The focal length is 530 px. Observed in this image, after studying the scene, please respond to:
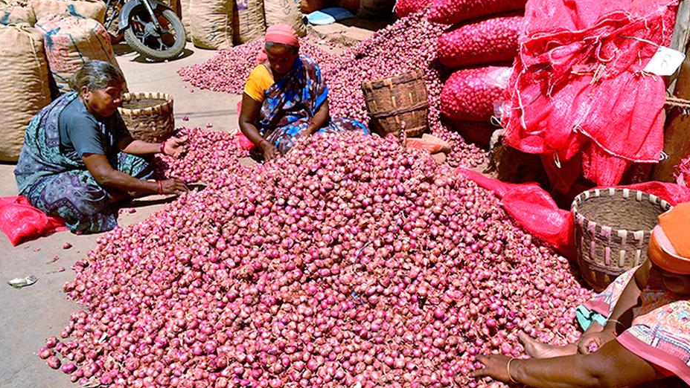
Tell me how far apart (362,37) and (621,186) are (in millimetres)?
4524

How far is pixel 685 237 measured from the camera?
143 centimetres

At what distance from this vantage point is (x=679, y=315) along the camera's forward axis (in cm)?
151

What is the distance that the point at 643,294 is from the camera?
5.93 feet

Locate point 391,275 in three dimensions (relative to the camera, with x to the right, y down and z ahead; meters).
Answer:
(0.19, 0.34, 2.20)

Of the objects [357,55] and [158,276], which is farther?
[357,55]

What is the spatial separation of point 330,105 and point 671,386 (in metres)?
3.33

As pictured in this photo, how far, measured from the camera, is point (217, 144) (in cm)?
397

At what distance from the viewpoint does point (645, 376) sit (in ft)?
5.03

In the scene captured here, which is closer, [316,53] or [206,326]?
[206,326]

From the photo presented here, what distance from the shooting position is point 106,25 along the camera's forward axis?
6.39m

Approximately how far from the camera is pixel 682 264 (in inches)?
57.4

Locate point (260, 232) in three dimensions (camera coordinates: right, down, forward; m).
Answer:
(-0.36, 0.16, 2.34)

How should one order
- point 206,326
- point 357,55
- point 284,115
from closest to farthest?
point 206,326
point 284,115
point 357,55

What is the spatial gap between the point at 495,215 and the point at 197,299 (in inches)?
58.8

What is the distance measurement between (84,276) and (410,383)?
5.39ft

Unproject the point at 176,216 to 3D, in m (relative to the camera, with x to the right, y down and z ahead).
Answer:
(-0.84, 0.11, 2.73)

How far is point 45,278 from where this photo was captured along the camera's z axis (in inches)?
106

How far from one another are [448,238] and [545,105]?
1.08 m

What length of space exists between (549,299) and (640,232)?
1.58 ft

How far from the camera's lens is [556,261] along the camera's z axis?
261cm

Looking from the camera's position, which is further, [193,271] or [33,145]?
[33,145]

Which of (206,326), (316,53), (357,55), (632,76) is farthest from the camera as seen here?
(316,53)
